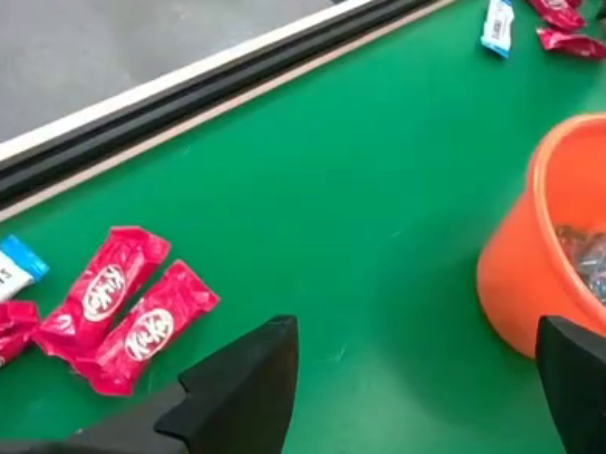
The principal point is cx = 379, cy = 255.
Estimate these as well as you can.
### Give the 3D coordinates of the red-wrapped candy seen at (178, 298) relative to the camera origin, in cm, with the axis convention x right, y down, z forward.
(-12.8, 2.8, 31.9)

